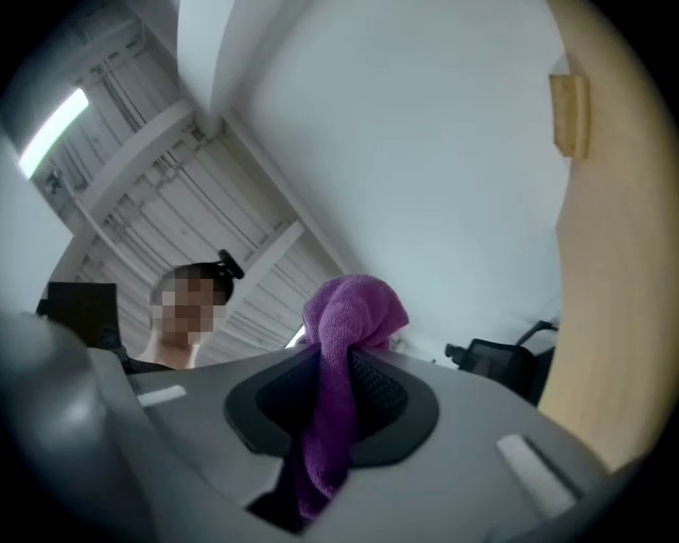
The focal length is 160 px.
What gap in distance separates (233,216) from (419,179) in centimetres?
161.9

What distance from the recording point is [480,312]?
110.3cm

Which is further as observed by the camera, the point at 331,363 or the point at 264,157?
the point at 264,157

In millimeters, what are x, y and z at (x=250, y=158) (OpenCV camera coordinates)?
(-770, -939, 1140)

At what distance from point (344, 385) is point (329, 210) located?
1363 mm

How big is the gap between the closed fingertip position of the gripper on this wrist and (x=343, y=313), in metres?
0.024

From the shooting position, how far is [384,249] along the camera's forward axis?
1320mm

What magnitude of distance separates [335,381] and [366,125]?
0.874 meters

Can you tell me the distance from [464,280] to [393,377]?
1261mm

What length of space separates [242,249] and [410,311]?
2.206 metres

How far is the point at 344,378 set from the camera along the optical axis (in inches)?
3.62

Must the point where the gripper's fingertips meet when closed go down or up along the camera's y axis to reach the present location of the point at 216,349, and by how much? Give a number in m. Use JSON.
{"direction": "down", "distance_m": 0.944}

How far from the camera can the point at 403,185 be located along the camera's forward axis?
2.429 ft

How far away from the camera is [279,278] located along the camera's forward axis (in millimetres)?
1893

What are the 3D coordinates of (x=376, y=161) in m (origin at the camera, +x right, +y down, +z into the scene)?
(0.187, -0.532, 0.722)

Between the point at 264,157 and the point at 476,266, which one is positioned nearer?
the point at 476,266

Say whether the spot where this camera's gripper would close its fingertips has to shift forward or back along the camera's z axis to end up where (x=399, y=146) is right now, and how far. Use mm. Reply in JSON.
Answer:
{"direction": "forward", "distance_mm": 482}

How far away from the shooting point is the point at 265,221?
162.8cm

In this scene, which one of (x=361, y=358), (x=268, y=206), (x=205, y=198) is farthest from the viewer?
(x=268, y=206)

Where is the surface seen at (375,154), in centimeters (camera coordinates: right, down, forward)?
(17.6, -55.3, 68.9)

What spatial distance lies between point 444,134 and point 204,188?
5.961 feet

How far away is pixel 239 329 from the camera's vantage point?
65.65 inches

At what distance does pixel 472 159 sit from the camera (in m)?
0.436

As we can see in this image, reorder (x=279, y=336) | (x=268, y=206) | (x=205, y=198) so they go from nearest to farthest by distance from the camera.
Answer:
(x=205, y=198) < (x=268, y=206) < (x=279, y=336)

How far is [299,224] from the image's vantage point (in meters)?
1.620

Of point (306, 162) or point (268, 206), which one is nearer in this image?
point (306, 162)

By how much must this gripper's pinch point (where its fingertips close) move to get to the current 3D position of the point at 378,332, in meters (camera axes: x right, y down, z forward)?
(0.035, -0.004, 0.004)
